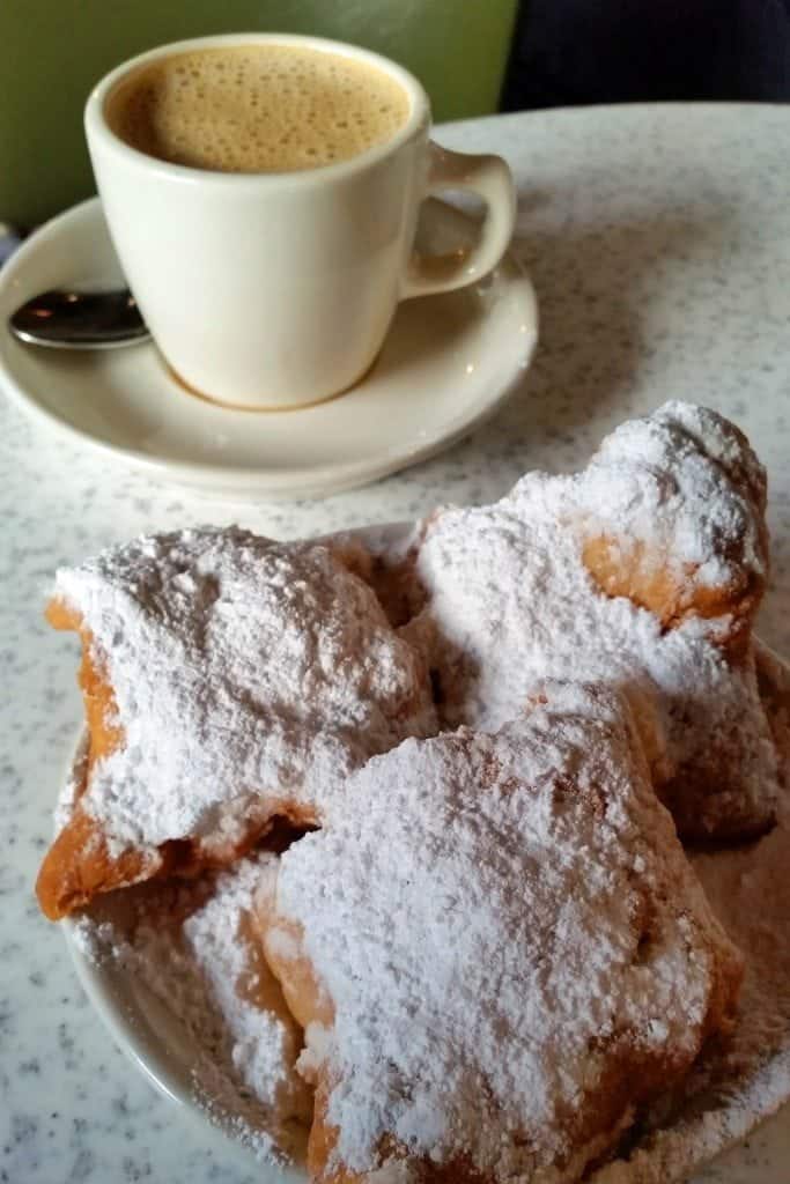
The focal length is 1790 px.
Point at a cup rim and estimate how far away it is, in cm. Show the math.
Position in the image: (255, 179)
Endpoints: (85, 117), (430, 110)
Span in the image = √((430 - 85)² + (117 - 110)²) = 345 px
Physical span ≈ 8.4 cm
Depth = focal length × physical span / span in the image = 1790 × 8.4 / 345 = 43.6 cm
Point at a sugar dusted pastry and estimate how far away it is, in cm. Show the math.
Position in the image: (620, 605)
Endpoints: (516, 488), (776, 790)
Span in the image = √((776 - 516)² + (790 - 488)²) = 399 px
Physical span ≈ 7.8 cm
Depth = focal length × physical span / span in the image = 1790 × 7.8 / 399 = 35.0 cm
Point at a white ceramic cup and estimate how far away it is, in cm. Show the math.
Position in the image: (285, 246)
Endpoints: (120, 260), (511, 226)
Span in the image = √((511 - 120)² + (260 - 226)²) = 392 px
Physical span ≈ 9.6 cm
Depth = focal length × physical span / span in the image = 1790 × 9.6 / 392 = 43.8 cm
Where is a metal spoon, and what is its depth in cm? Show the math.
Position in the image: (80, 319)
Endpoints: (8, 319), (142, 319)
Span in the image = 142 - 8 = 134 px
Physical span ≈ 3.6 cm
Depth = focal length × physical span / span in the image = 1790 × 3.6 / 134 = 48.1 cm
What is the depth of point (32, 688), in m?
0.398
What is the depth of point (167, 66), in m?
0.462
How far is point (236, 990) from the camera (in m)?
0.316
